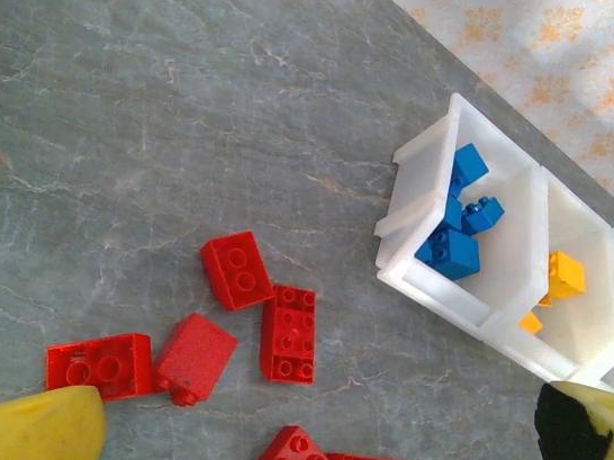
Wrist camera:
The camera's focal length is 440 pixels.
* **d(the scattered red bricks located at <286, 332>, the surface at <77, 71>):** 22.4 cm
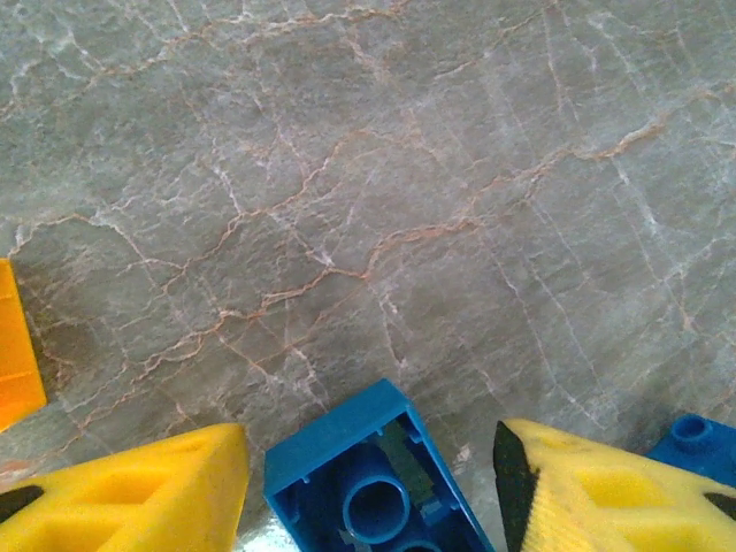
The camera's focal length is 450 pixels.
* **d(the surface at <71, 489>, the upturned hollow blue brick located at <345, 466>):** 4.6 cm
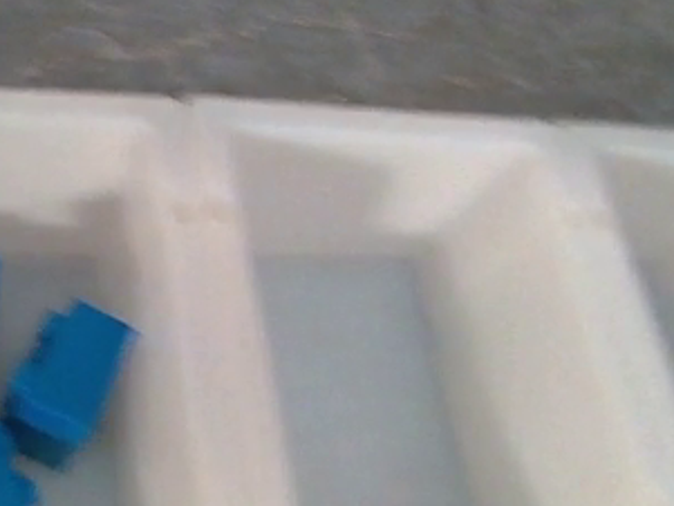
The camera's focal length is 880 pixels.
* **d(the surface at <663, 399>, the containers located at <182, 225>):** 14.1 cm
